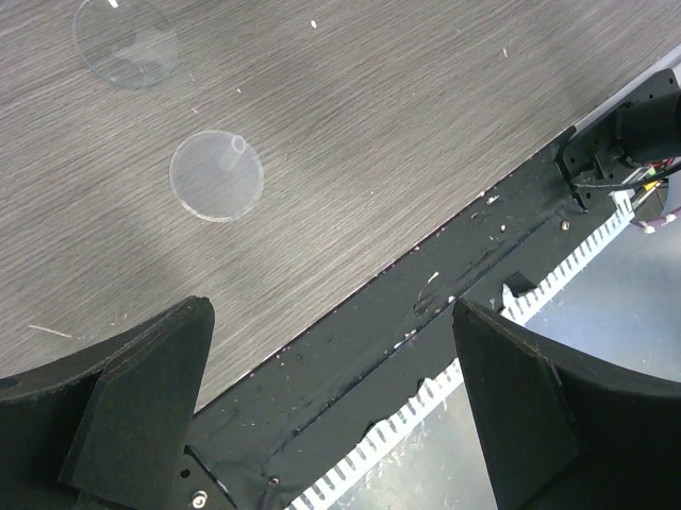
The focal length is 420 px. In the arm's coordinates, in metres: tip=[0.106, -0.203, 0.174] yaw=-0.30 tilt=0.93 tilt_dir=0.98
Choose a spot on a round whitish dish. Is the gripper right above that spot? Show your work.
Round whitish dish: at (216, 169)
Spot straight below the gripper: (251, 282)
Error right in the image ≈ -0.024 m
Error up in the image ≈ 0.081 m
Image right, in the arm's axes = (cos(yaw), sin(yaw)) = (cos(-0.30), sin(-0.30)) = (0.955, -0.296)
Image up, in the arm's axes = (-sin(yaw), cos(yaw)) = (0.296, 0.955)
Move = error right × image right + error up × image up = -0.024 × (0.955, -0.296) + 0.081 × (0.296, 0.955) = (0.001, 0.084) m
New position = tip + move = (0.106, -0.203) + (0.001, 0.084) = (0.107, -0.119) m
Distance to move = √(0.001² + 0.084²) = 0.084 m
Lined up (within 0.02 m)? 0.084 ≥ 0.02, so no
